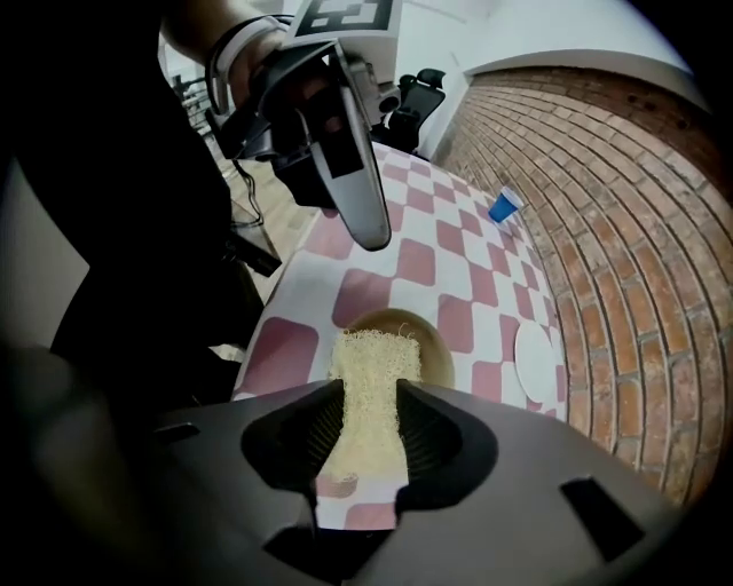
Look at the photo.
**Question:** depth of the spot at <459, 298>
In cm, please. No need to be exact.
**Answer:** In this image, the depth of the spot at <459, 298> is roughly 26 cm.

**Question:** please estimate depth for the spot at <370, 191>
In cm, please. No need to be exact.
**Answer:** Relative to the camera, the spot at <370, 191> sits at a depth of 9 cm.

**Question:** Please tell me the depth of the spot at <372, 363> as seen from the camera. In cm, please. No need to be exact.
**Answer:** The distance from the camera to the spot at <372, 363> is 11 cm.

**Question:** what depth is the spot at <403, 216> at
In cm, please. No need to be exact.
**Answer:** Measured from the camera, the spot at <403, 216> is 31 cm away.

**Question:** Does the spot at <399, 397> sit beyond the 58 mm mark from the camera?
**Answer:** Yes

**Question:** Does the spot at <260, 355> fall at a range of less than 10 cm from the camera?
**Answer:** No

